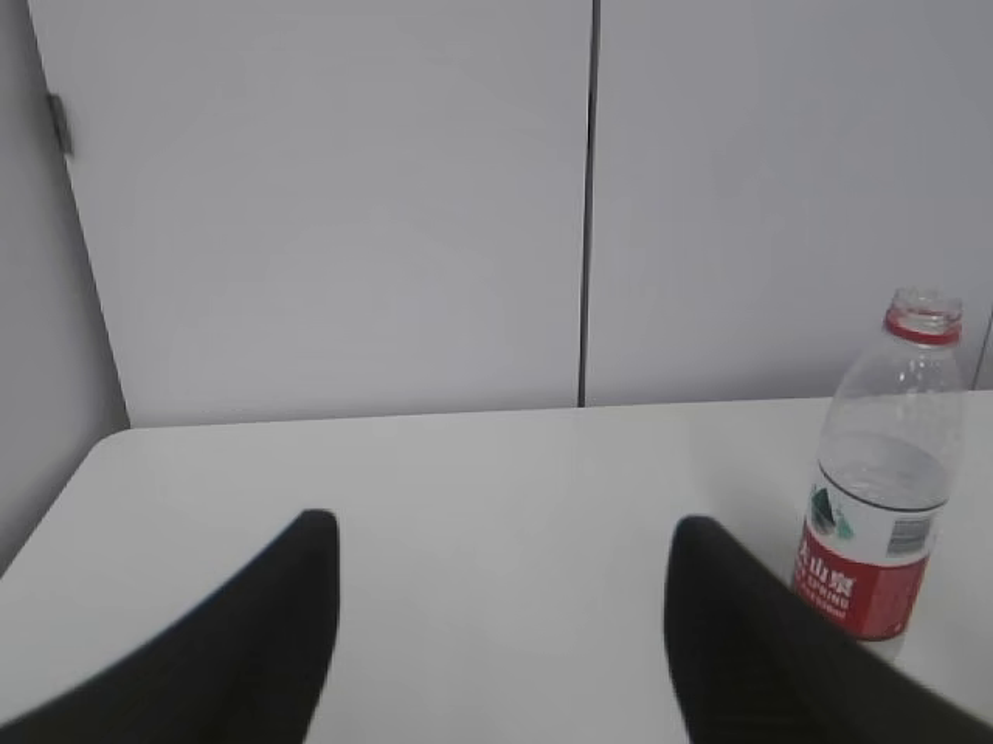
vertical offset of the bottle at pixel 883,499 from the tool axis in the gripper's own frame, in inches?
It's 4.9 in down in the gripper's frame.
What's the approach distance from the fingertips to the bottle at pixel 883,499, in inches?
Approx. 8.4 in.
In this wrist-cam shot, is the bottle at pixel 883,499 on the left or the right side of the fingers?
Right, judging by the image.
